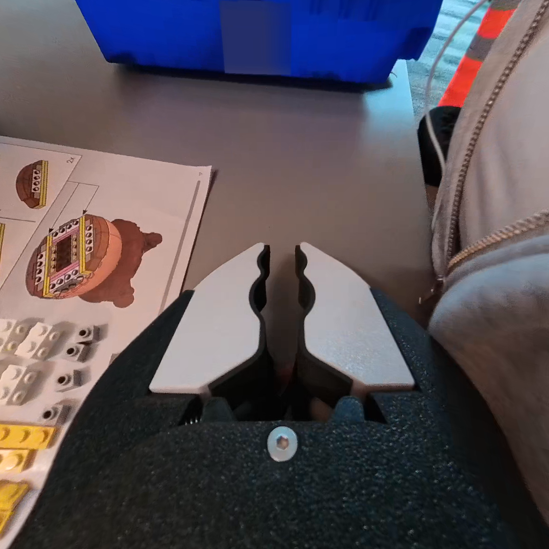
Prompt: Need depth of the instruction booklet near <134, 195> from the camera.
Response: Maybe 0.185 m.

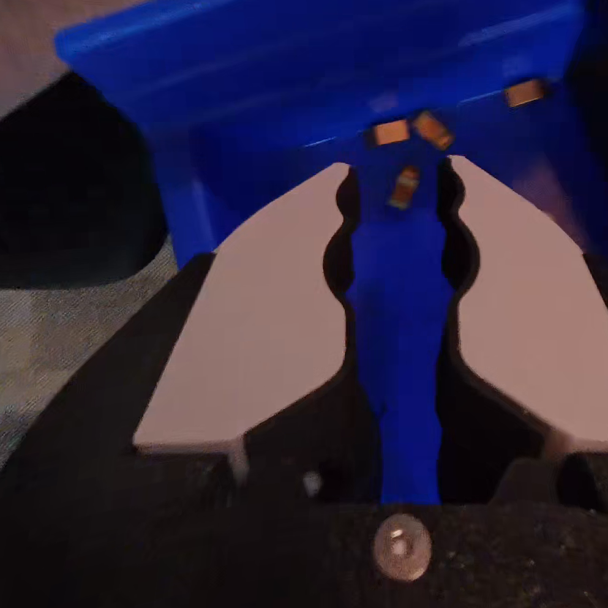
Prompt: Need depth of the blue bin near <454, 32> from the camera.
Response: Maybe 0.129 m.

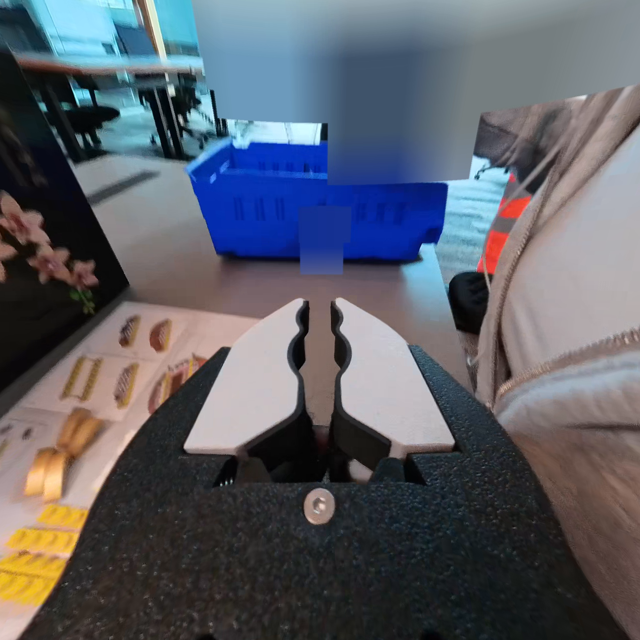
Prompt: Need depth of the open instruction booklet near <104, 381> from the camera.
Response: Maybe 0.216 m.

